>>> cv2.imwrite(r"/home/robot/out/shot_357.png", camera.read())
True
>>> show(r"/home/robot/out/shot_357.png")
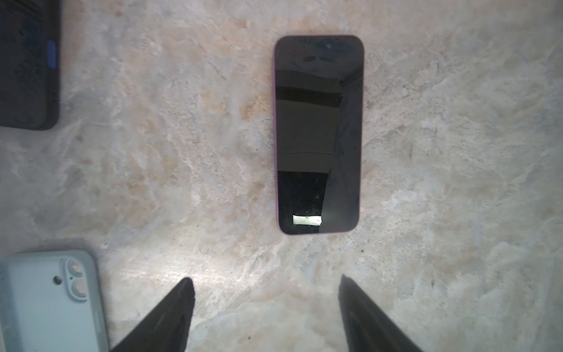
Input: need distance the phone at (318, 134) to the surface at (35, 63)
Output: 8.4in.
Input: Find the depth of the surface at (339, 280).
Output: 7.2in.
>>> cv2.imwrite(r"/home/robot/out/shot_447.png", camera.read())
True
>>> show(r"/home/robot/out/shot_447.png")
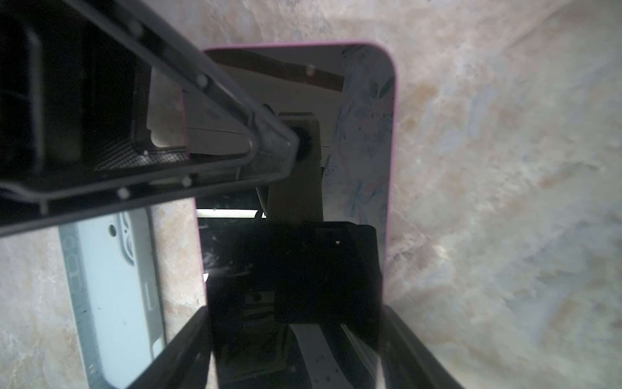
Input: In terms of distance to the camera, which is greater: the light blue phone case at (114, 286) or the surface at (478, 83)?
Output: The light blue phone case at (114, 286).
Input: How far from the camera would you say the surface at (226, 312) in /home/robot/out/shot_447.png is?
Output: 3.3in.
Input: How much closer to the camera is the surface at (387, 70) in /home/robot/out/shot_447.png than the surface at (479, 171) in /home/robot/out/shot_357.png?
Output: 3.8in.
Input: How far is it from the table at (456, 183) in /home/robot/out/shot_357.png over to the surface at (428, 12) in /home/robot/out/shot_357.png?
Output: 5.5in.
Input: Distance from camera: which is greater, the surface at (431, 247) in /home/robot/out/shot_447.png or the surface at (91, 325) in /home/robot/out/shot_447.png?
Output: The surface at (91, 325) in /home/robot/out/shot_447.png.
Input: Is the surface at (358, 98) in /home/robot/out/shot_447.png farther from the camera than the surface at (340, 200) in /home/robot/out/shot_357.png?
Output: No.
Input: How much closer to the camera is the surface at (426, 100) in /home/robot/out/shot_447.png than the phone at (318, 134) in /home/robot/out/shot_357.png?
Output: 3.2in.
